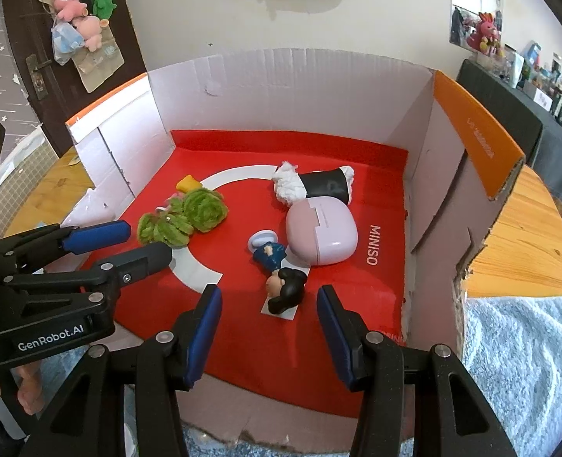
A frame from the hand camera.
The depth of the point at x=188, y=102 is 21.2cm.
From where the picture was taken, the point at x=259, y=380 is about 10.8cm away.
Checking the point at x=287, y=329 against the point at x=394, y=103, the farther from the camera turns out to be the point at x=394, y=103.
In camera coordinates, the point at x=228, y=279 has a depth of 15.3cm.
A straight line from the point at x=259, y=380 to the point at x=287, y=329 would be 3.3cm long.
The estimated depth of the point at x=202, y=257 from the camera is 16.6cm.
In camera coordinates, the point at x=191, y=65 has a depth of 17.9cm.
